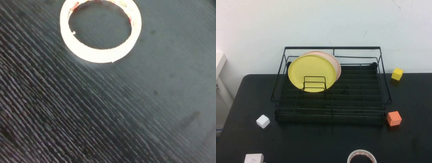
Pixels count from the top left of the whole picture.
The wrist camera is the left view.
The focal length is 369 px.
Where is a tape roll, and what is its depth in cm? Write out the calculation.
Pixel: (100, 23)
Endpoints: (60, 24), (141, 24)
Span in the image = 141 - 60 = 81 px
Real span ≈ 9.4 cm
Depth = focal length * real span / span in the image = 369 * 9.4 / 81 = 42.8 cm
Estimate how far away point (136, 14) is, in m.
0.445
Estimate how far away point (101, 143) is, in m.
0.392
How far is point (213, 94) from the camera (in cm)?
43.7
